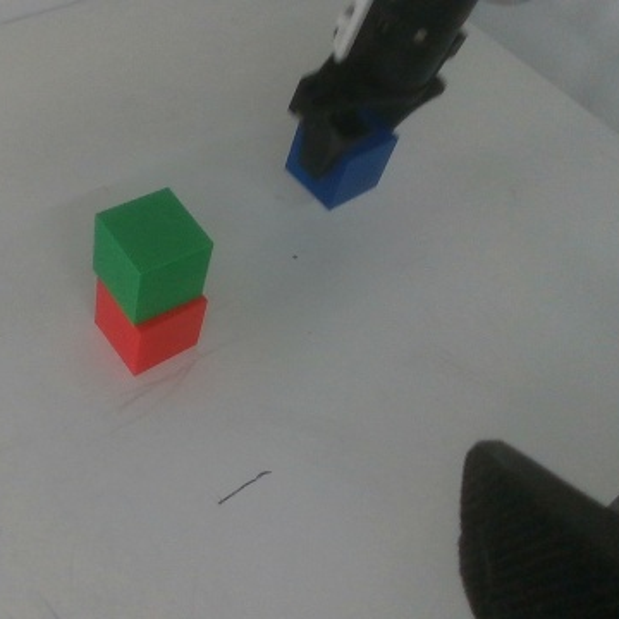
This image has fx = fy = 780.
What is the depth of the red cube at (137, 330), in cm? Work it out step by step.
Real span ≈ 6.8 cm
Opposite edges: (96, 324), (196, 339)
Span in pixels = √((196 − 96)² + (339 − 324)²) = 101 px
Depth = focal length × real span ÷ span in pixels = 780 × 6.8 ÷ 101 = 52.5 cm
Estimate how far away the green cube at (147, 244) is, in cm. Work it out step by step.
Real span ≈ 6.9 cm
Opposite edges: (129, 203), (176, 306)
Span in pixels = √((176 − 129)² + (306 − 203)²) = 113 px
Depth = focal length × real span ÷ span in pixels = 780 × 6.9 ÷ 113 = 47.6 cm
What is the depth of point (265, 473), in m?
0.487
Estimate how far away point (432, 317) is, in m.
0.575
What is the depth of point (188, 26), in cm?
78.0
